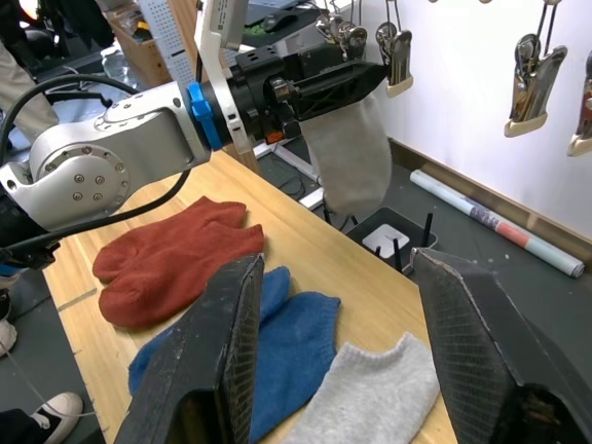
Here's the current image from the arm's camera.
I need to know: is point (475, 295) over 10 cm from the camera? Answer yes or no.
no

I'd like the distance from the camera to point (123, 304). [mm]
406 mm

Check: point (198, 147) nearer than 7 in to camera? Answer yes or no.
no

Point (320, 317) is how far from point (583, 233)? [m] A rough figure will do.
0.97 m

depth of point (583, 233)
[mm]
1014 mm

